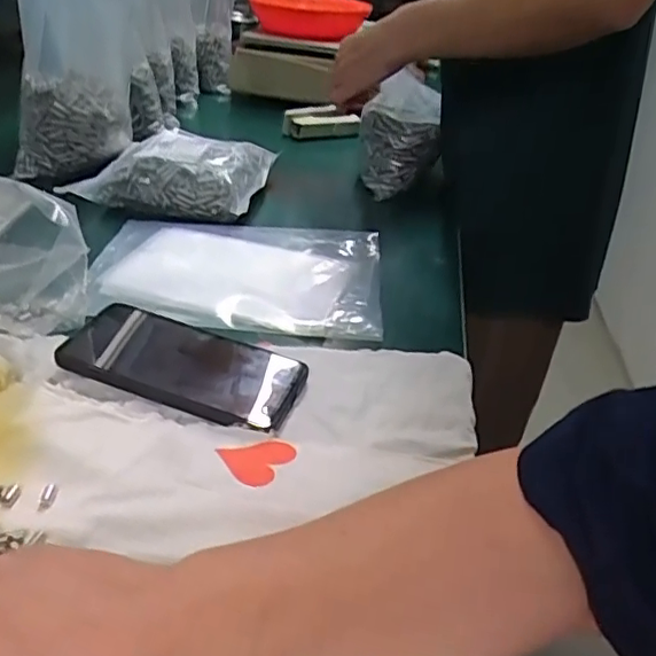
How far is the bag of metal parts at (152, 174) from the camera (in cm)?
72.2
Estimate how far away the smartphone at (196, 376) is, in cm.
45.4
